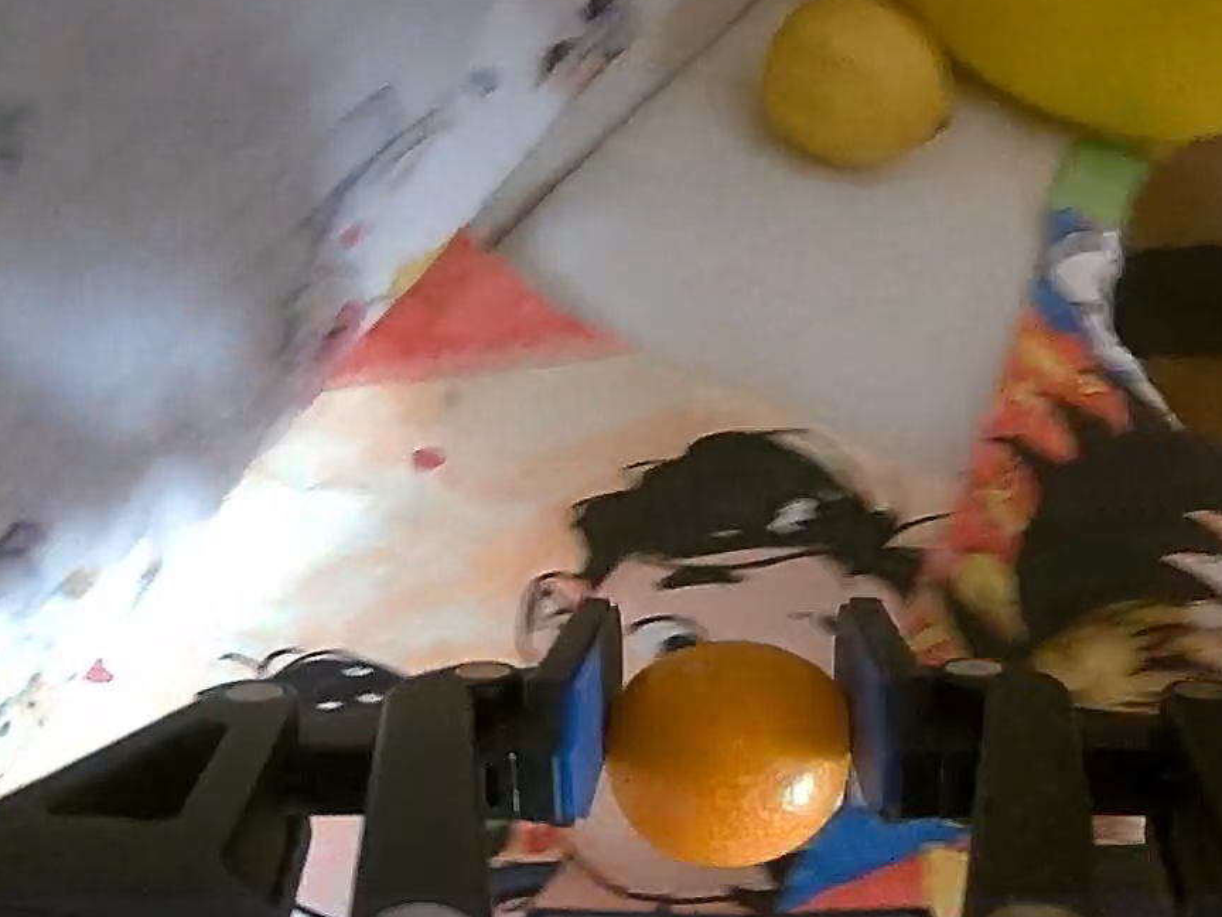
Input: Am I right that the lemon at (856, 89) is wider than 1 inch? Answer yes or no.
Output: yes
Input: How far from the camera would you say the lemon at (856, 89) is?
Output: Approximately 316 millimetres.
